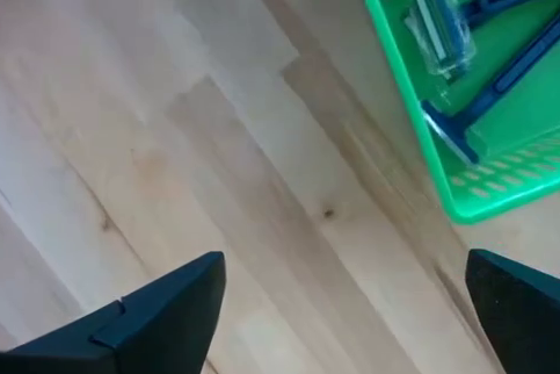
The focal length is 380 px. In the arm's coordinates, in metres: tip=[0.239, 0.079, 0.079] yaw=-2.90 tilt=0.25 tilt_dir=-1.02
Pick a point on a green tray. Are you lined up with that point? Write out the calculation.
Green tray: at (507, 129)
Going straight down, the gripper lands at: (356, 224)
Offset right in the picture ≈ 0.077 m
Offset up in the picture ≈ 0.050 m
Picture right, in the arm's axes = (cos(yaw), sin(yaw)) = (cos(-2.90), sin(-2.90)) = (-0.971, -0.239)
Picture up, in the arm's axes = (-sin(yaw), cos(yaw)) = (0.239, -0.971)
Move = offset right × picture right + offset up × picture up = 0.077 × (-0.971, -0.239) + 0.050 × (0.239, -0.971) = (-0.063, -0.067) m
Goal = tip + move = (0.239, 0.079) + (-0.063, -0.067) = (0.176, 0.012) m
Length of the move = √((-0.063)² + (-0.067)²) = 0.092 m
Lined up (within 0.02 m)? 0.092 ≥ 0.02, so no
